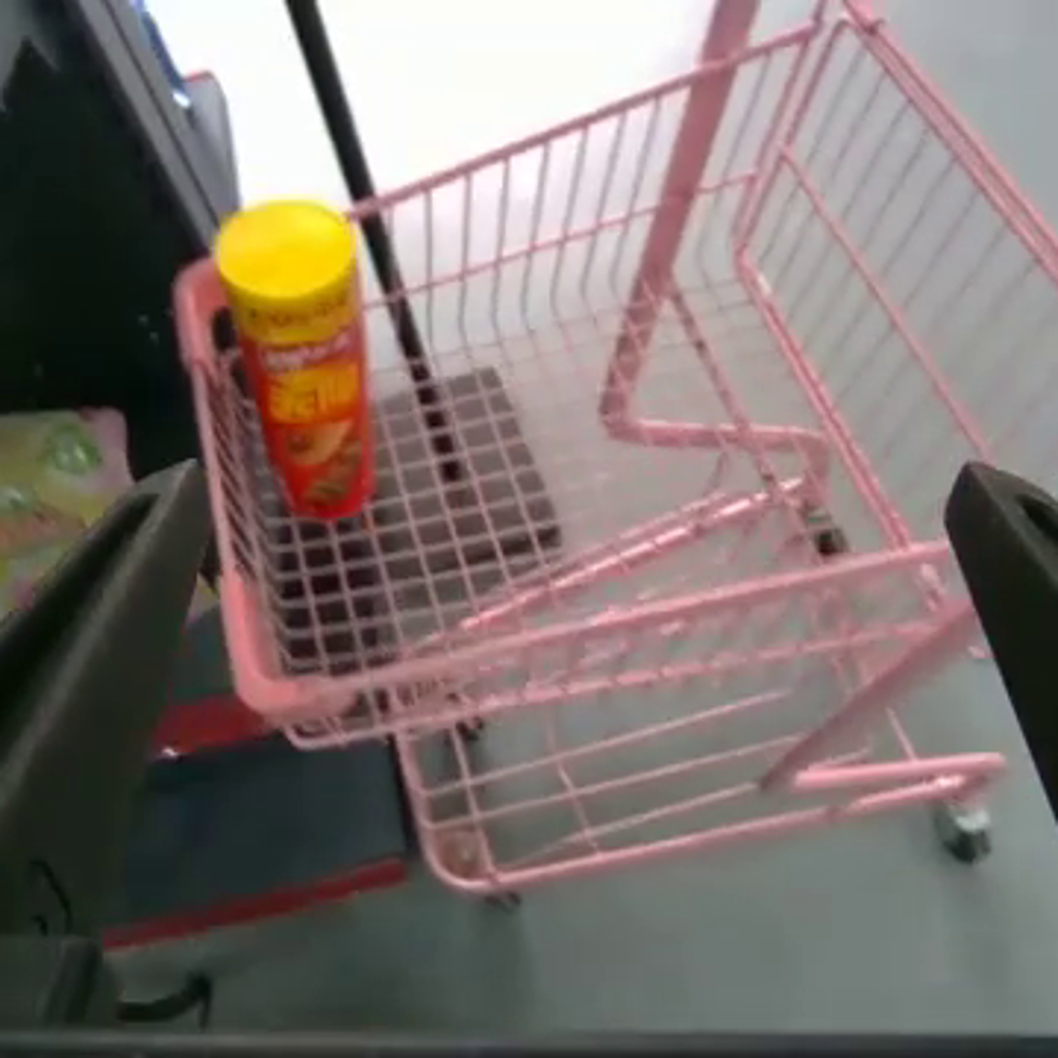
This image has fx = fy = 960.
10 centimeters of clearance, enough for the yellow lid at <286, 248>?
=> yes
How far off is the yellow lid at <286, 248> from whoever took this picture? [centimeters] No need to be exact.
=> 46
